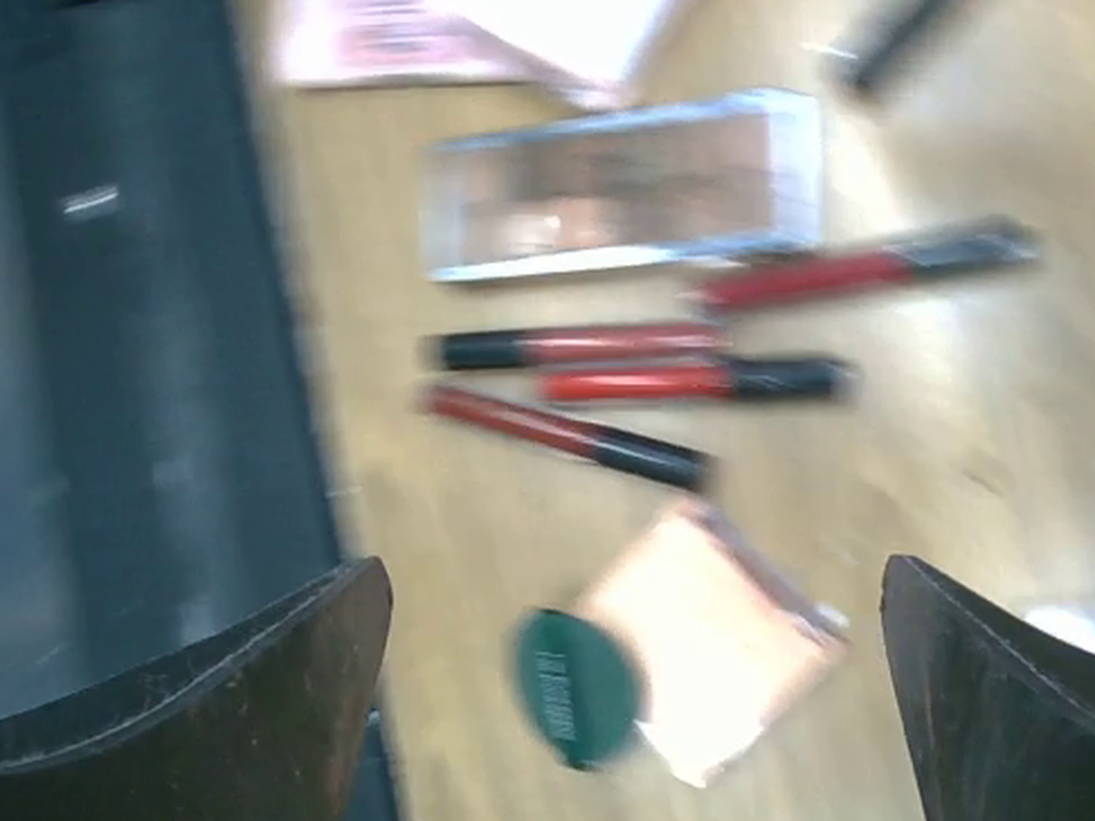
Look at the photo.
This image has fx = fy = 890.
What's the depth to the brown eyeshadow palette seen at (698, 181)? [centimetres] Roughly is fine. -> 29 cm.
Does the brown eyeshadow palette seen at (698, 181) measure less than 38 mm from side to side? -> No.
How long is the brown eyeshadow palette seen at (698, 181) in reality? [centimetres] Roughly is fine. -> 14 cm.
